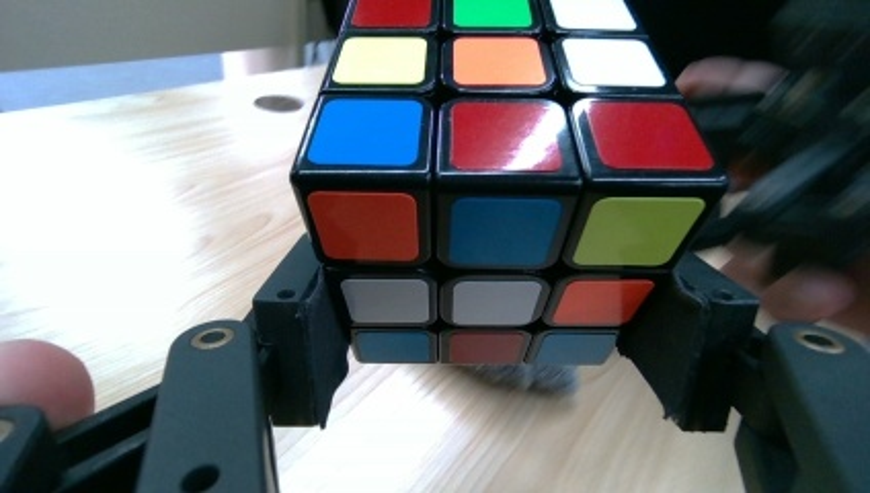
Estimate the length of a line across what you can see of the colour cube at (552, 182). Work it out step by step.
True span ~ 6.2 cm
Endpoints: (292, 182), (725, 182)
Span in the image = 725 - 292 = 433 px
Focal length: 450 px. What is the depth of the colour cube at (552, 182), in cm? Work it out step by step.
Distance = focal length * true span / span in the image = 450 * 6.2 / 433 = 6.4 cm
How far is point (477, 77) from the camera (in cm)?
7.5
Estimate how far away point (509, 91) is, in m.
0.073
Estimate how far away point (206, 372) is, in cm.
6.2
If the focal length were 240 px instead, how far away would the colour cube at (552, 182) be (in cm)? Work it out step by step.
Distance = focal length * true span / span in the image = 240 * 6.2 / 433 = 3.4 cm
